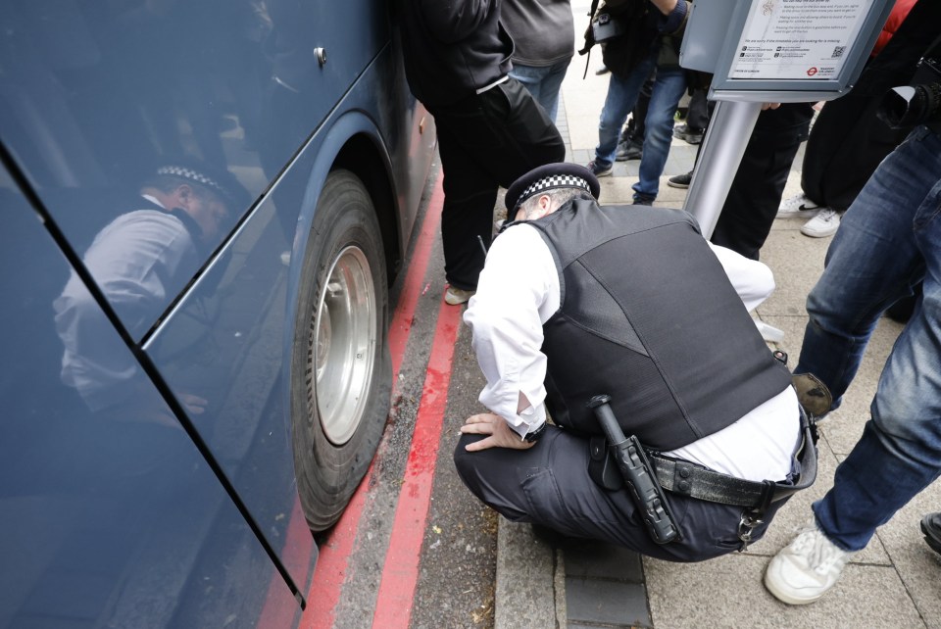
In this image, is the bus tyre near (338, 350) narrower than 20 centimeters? No.
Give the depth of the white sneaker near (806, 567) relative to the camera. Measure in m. 1.336 meters, roughly.
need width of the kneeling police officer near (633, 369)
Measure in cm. Approximately 68.7 centimeters.
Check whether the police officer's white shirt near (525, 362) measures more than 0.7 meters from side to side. No.
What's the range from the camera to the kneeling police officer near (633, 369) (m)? About 1.132 meters from the camera.
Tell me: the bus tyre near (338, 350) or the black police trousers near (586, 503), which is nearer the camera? the black police trousers
